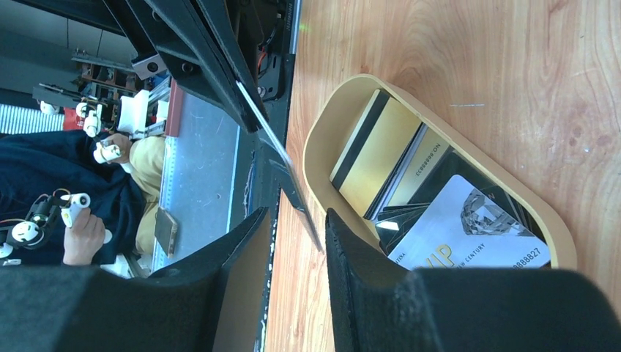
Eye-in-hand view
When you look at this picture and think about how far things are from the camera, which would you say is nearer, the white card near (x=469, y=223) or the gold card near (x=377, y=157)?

the white card

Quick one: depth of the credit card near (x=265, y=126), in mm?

136 mm

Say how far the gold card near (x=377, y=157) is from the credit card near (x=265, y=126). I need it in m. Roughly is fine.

0.12 m

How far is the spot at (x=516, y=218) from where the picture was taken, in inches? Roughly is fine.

6 in

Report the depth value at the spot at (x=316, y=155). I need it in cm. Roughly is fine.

27 cm

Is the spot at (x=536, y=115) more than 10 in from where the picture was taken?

no

